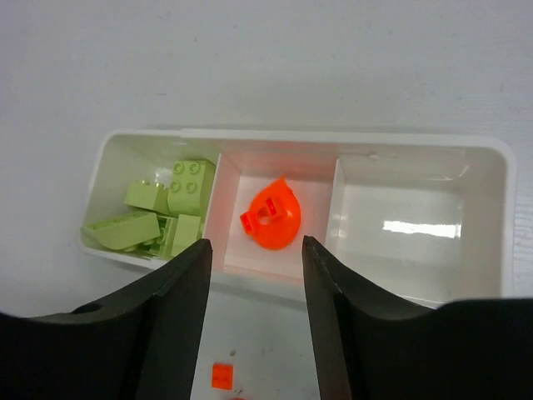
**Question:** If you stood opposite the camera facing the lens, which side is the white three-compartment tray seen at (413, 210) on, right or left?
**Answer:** Left

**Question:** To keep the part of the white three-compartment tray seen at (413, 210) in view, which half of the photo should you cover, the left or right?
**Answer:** Left

